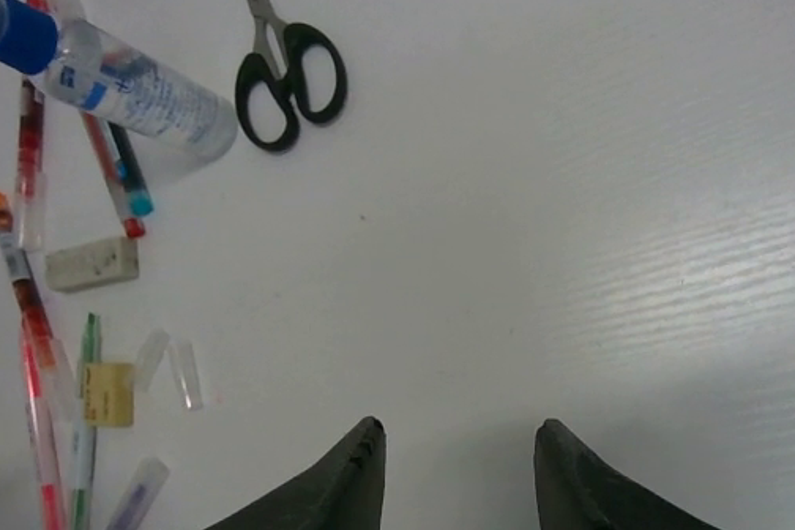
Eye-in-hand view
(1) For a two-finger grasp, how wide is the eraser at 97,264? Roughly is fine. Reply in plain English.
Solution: It's about 23 mm across.
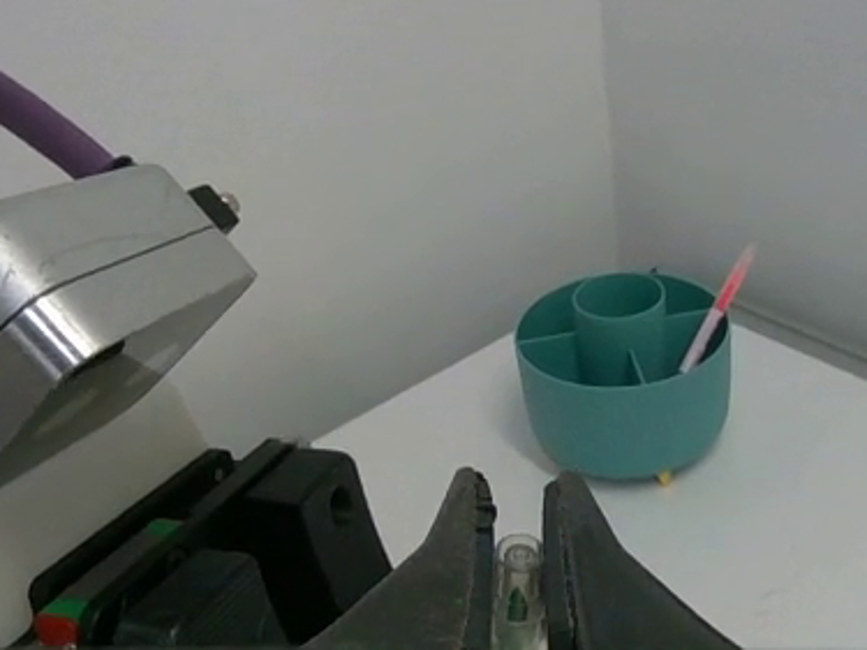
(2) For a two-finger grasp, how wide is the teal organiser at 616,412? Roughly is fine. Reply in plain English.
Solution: It's about 137 mm across.
